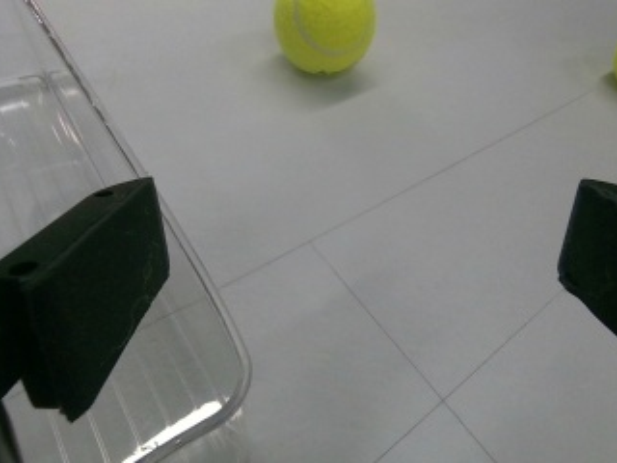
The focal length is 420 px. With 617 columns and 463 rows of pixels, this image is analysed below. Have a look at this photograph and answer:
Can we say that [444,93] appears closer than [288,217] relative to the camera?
No

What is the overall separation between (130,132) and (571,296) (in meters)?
0.249

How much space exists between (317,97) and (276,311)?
0.519 feet

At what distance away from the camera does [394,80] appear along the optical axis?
300 mm

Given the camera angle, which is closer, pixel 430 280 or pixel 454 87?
pixel 430 280

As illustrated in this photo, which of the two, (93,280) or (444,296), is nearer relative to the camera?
(93,280)

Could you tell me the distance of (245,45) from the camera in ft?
1.015

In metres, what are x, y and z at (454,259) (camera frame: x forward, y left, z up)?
(0.206, -0.074, -0.014)

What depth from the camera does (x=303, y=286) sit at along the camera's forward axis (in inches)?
7.41

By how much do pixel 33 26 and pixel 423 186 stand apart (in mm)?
285

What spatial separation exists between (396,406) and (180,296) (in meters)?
0.098

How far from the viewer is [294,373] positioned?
0.164 metres

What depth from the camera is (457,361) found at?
6.81 inches

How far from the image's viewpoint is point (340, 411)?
6.15 inches

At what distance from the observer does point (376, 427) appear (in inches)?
6.07

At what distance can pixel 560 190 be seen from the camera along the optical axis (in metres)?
0.246

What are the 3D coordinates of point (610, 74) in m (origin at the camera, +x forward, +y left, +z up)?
(0.341, -0.261, 0.136)
